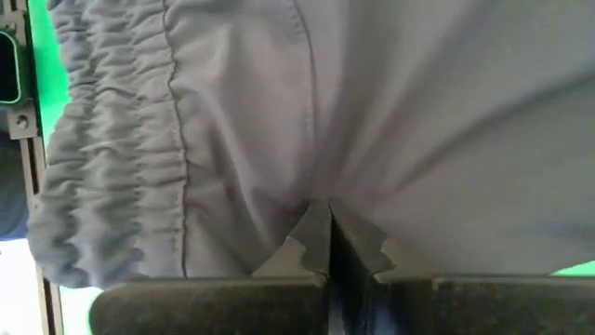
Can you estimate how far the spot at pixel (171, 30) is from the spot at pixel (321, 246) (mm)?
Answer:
105 millimetres.
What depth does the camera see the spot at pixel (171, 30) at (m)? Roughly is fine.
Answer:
0.12 metres.
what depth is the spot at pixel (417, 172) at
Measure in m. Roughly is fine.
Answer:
0.12 metres.
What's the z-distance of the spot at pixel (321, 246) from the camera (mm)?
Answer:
70 millimetres.
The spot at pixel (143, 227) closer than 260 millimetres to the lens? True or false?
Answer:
True.
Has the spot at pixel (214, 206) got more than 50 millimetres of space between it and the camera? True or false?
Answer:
True.
